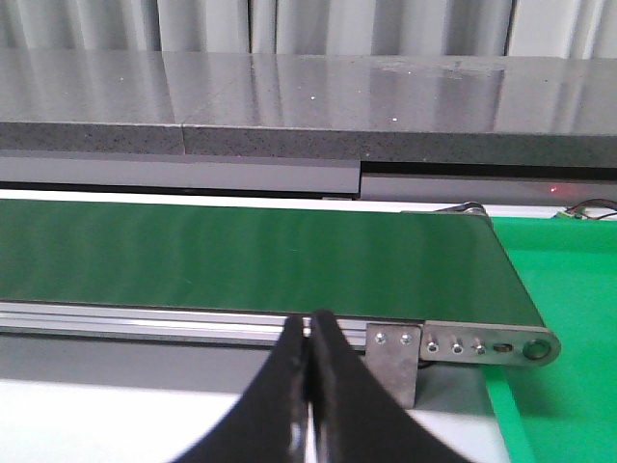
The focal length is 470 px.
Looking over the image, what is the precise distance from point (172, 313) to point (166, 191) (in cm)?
35.7

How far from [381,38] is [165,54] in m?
0.505

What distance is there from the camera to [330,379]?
84 millimetres

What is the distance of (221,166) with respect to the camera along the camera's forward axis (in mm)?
607

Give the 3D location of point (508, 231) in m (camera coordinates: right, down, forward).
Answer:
(0.197, 0.010, 0.475)

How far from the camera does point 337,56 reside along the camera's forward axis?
1.067 meters

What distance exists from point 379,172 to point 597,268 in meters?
0.257

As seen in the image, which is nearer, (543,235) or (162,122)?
(543,235)

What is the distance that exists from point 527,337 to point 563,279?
0.617 feet

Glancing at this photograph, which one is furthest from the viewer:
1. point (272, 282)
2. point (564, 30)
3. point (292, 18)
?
point (292, 18)

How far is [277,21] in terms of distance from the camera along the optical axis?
3.757 feet

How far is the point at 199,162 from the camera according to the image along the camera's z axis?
0.608 metres

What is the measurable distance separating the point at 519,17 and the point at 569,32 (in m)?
0.106

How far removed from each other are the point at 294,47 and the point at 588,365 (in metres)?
0.994

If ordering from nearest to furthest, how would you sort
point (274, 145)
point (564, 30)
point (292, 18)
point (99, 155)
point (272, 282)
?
point (272, 282), point (274, 145), point (99, 155), point (564, 30), point (292, 18)

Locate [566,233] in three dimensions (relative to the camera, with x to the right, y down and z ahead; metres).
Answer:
(0.251, 0.012, 0.469)

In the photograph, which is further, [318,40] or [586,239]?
[318,40]

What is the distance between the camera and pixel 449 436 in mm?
296

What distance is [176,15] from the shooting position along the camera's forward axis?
3.779ft

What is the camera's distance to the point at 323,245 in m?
0.369

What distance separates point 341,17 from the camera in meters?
1.106

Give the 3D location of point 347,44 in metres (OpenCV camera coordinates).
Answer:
(0.084, -0.419, 1.123)

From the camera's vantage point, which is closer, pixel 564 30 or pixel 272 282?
pixel 272 282
